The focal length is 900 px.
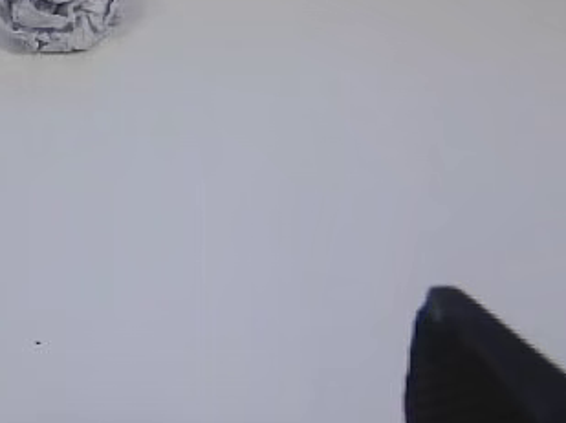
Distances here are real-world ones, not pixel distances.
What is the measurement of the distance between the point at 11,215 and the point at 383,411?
6.70 inches

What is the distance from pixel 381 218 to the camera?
41.1cm

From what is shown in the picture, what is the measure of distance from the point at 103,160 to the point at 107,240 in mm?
43

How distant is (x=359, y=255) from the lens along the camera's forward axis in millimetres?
398

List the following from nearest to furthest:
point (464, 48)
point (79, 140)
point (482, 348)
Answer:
1. point (482, 348)
2. point (79, 140)
3. point (464, 48)

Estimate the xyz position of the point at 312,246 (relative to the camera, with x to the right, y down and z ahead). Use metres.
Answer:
(0.012, 0.015, 0.395)

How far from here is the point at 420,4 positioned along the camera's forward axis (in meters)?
0.498

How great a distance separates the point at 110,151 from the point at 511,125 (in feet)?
0.653

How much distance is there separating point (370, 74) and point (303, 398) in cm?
18.0

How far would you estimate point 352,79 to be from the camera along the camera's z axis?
0.456 metres

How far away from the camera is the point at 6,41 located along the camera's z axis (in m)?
0.428

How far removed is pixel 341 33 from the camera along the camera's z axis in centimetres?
47.4

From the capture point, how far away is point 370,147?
17.06 inches

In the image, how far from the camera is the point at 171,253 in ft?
1.246

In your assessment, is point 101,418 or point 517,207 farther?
point 517,207

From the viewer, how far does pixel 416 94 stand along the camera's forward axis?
458 millimetres

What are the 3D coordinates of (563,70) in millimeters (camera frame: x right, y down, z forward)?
(146, -75, 488)

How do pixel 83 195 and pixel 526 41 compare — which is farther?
pixel 526 41

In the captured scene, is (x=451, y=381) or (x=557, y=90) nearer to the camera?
(x=451, y=381)

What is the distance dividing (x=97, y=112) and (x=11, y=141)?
0.043 metres

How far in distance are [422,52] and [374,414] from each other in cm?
20.4

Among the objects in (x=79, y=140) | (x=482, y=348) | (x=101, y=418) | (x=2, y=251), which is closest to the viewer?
(x=482, y=348)

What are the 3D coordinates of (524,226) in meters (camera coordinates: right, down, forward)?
(0.108, 0.006, 0.424)
